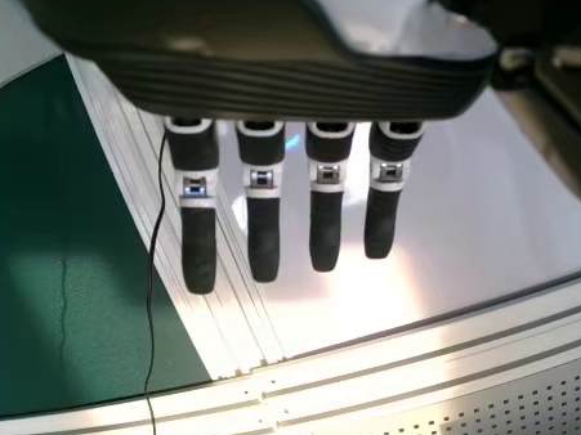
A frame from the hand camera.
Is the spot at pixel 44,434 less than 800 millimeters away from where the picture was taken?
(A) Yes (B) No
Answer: (A)
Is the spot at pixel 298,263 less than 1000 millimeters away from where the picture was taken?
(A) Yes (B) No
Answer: (A)
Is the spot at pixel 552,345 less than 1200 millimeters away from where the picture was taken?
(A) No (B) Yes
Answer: (B)
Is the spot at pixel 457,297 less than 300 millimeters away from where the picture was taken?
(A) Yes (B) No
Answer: (B)
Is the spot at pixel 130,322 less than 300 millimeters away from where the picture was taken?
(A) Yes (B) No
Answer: (B)
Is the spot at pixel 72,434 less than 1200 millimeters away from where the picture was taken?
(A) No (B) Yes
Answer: (B)
